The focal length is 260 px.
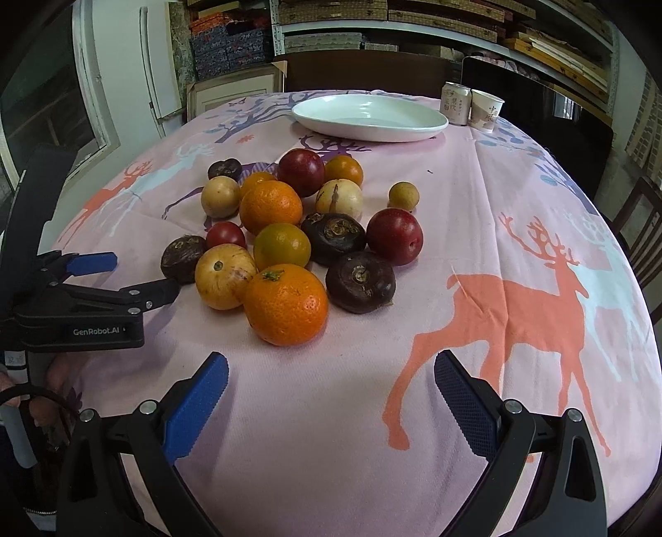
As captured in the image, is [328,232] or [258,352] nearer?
[258,352]

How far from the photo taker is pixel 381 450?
9.8 cm

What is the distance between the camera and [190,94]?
3.411ft

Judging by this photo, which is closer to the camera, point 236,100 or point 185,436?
point 185,436

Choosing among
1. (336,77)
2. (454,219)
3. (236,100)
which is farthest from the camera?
(336,77)

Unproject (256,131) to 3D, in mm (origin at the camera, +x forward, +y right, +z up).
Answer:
(371, -130, 258)

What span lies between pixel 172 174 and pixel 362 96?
0.392 meters

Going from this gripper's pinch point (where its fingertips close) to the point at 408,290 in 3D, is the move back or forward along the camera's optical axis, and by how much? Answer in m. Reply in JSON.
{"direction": "forward", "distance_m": 0.030}

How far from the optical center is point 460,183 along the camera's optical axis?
0.248m

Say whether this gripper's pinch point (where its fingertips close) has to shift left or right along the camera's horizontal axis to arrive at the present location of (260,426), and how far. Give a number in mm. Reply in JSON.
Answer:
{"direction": "left", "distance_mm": 36}

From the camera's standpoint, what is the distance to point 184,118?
3.845 ft

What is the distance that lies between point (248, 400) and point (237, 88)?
1503mm

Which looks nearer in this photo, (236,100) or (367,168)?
(367,168)

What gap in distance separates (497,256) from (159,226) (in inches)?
12.74

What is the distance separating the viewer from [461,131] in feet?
1.232

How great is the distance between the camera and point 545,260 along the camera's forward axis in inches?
6.89

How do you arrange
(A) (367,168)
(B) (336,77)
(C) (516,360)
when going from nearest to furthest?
(C) (516,360), (A) (367,168), (B) (336,77)

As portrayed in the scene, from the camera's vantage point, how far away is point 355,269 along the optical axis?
15.0 centimetres

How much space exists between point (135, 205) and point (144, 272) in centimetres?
15.0

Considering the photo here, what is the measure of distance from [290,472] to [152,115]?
1.664m

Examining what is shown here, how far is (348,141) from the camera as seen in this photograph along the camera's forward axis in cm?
31.8

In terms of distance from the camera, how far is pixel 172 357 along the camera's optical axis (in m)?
0.133

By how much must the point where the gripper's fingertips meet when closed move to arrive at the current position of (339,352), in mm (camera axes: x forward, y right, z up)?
(5, 3, -2)

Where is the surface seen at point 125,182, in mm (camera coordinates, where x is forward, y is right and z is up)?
(309, -359, 173)

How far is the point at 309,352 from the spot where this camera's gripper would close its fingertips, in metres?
0.015

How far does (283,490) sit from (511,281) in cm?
20.0

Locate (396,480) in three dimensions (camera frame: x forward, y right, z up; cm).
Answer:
(8.7, 2.9, -9.0)
